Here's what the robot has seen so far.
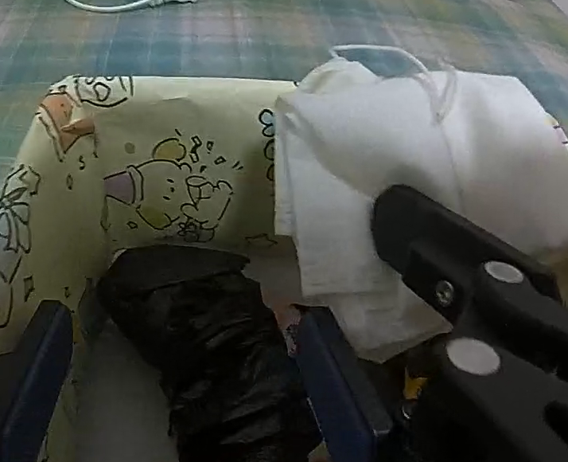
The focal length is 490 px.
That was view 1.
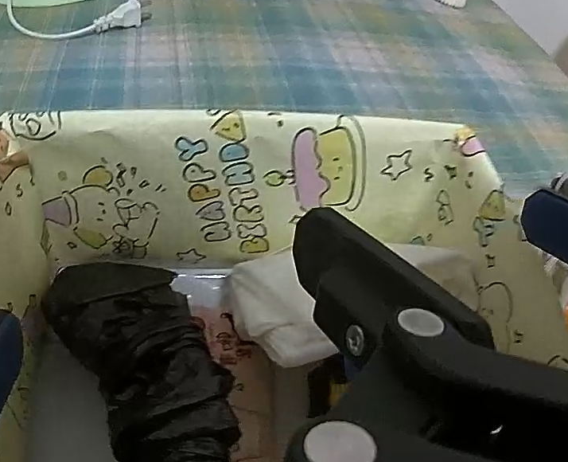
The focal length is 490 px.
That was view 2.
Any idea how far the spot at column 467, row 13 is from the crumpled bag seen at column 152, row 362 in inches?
About 22.5 in
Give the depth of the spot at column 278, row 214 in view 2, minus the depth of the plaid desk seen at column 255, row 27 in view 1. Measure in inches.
-6.2 in
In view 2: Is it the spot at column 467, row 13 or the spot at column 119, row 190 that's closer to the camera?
The spot at column 119, row 190
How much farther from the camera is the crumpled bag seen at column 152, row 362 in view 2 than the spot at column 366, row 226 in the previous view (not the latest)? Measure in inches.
1.7 in
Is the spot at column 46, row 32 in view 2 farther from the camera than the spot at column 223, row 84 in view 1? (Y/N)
Y
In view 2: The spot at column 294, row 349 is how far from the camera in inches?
About 6.2 in
